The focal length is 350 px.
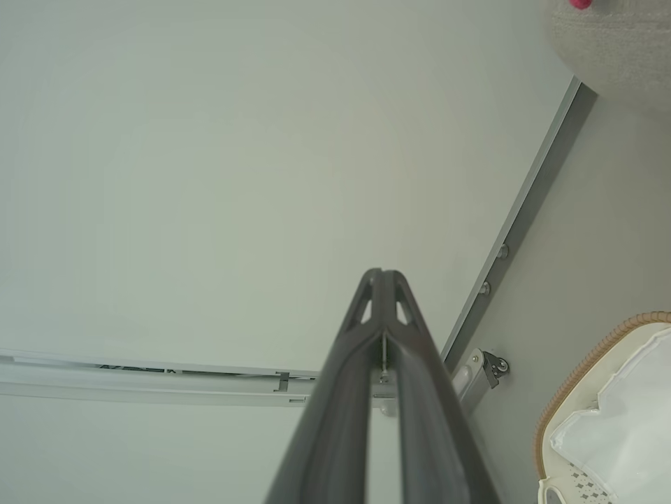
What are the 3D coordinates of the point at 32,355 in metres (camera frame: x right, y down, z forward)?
(-0.659, 0.226, 0.793)

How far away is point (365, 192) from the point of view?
640 millimetres

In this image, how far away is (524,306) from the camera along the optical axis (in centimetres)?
69.4

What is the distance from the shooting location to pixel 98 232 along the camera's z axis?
0.650 metres

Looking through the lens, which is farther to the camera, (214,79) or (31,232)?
(31,232)

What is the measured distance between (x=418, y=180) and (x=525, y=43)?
0.275 m

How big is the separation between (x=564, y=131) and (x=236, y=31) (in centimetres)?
61.7

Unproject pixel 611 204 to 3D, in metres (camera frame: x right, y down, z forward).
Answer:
(0.452, -0.079, 0.510)

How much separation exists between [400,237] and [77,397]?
0.720m

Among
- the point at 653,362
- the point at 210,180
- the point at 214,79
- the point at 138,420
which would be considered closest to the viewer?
the point at 653,362

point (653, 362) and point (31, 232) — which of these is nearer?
point (653, 362)

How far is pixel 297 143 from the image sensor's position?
0.589 m

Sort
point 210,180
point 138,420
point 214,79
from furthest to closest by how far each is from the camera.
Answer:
point 138,420 > point 210,180 > point 214,79

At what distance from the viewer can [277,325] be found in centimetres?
80.8

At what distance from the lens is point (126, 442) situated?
0.664 m

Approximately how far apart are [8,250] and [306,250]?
1.747 ft

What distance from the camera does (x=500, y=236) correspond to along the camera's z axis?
2.302ft

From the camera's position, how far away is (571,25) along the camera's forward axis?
238 mm

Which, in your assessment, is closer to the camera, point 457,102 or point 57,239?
point 457,102

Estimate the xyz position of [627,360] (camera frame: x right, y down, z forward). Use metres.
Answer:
(0.331, 0.124, 0.350)

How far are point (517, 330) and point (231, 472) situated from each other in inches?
24.98

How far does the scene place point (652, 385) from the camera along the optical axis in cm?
35.0

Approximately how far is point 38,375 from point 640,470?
1049 mm
